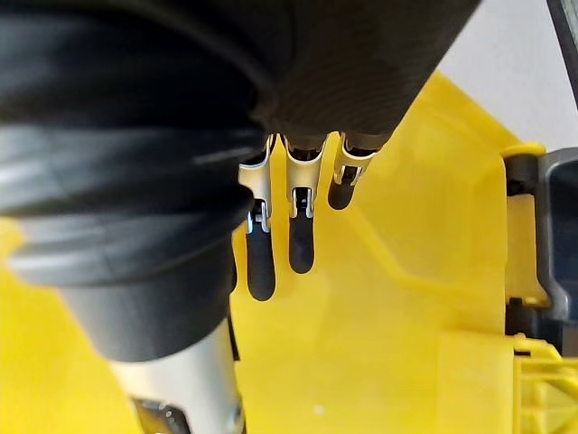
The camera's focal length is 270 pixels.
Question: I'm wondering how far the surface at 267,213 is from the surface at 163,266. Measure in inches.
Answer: Just about 4.0 inches.

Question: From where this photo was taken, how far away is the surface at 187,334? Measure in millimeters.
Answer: Roughly 56 millimeters from the viewpoint.

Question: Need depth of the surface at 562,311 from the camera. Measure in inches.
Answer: I'd estimate 8.5 inches.

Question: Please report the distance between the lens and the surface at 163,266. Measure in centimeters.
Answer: It's about 4.8 centimeters away.

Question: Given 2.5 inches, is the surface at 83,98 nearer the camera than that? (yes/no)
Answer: yes

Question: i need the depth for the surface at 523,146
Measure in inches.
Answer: That's 9.7 inches.

